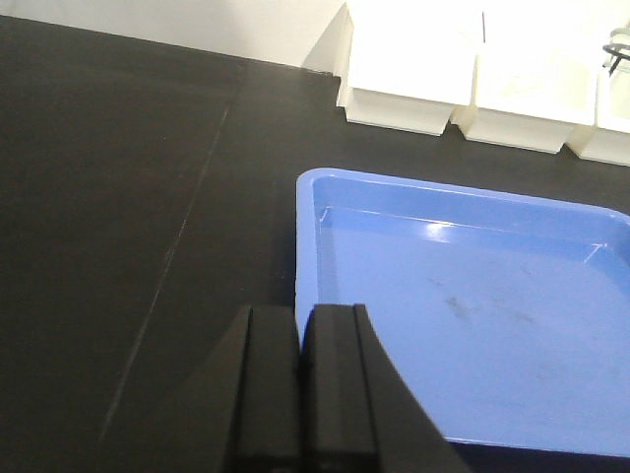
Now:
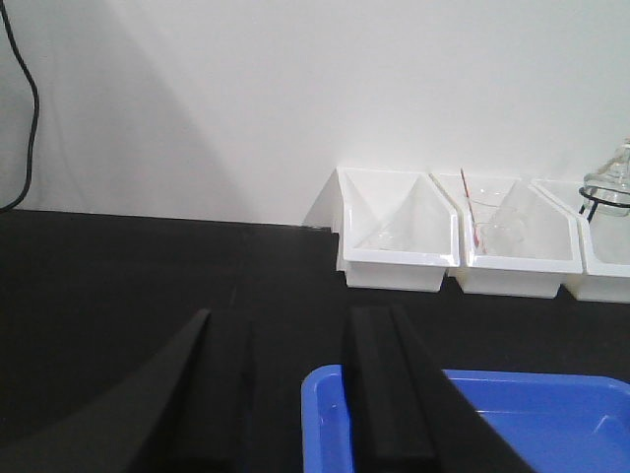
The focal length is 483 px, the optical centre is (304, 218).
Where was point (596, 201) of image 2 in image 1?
[619, 56]
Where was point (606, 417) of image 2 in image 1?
[601, 246]
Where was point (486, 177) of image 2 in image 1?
[506, 30]
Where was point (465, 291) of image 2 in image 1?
[467, 137]
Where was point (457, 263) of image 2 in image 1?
[466, 102]
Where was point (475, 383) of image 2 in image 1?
[475, 199]
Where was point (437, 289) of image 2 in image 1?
[440, 132]
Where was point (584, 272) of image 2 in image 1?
[594, 124]
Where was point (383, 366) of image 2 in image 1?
on the gripper
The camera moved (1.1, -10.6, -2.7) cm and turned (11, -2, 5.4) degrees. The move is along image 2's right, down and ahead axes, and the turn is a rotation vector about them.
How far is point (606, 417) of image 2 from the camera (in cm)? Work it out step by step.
Match in image 1: (601, 246)
Lens distortion: small
With the camera's turn undone = (601, 246) rotated by (-11, 2, -5.4) degrees = (638, 312)
Shift in y = 312 - 417 = -105 px
Pixels from centre = 312 - 218 = 94 px
Depth = (focal length * move down - pixels from centre * move ahead) / shift = (483 * (-10.6) - 94 * (-2.7)) / (-105) = (-5119.8 - (-253.8)) / (-105) = -4866 / (-105) = 46.3 cm
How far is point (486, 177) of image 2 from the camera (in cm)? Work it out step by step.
Match in image 1: (506, 30)
Lens distortion: small
With the camera's turn undone = (506, 30) rotated by (-11, 2, -5.4) degrees = (500, 111)
Shift in y = 111 - 177 = -66 px
Pixels from centre = 111 - 218 = -107 px
Depth = (focal length * move down - pixels from centre * move ahead) / shift = (483 * (-10.6) - (-107) * (-2.7)) / (-66) = (-5119.8 - 288.9) / (-66) = -5408.7 / (-66) = 82.0 cm
